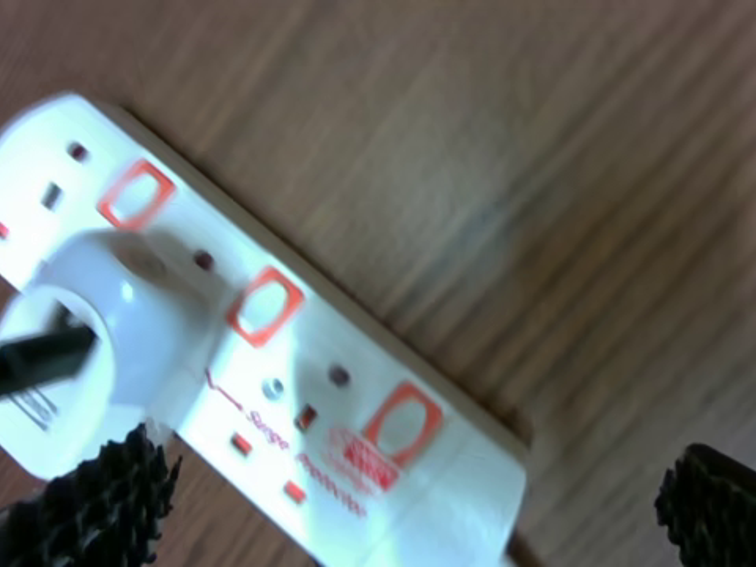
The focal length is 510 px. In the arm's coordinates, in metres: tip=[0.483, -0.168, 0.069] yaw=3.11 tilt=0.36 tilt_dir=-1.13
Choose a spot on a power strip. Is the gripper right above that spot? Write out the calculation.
Power strip: pixel (363, 451)
Going straight down, the gripper lands at: (467, 364)
Offset right in the image ≈ -0.027 m
Offset up in the image ≈ -0.020 m
Image right, in the arm's axes = (cos(yaw), sin(yaw)) = (cos(3.11), sin(3.11)) = (-1.000, 0.032)
Image up, in the arm's axes = (-sin(yaw), cos(yaw)) = (-0.032, -1.000)
Move = offset right · image right + offset up · image up = -0.027 · (-1.000, 0.032) + (-0.020) · (-0.032, -1.000) = (0.028, 0.019) m
New position = tip + move = (0.483, -0.168) + (0.028, 0.019) = (0.511, -0.149) m
Distance to move = √(0.028² + 0.019²) = 0.034 m
Lined up (within 0.02 m)? 0.034 ≥ 0.02, so no
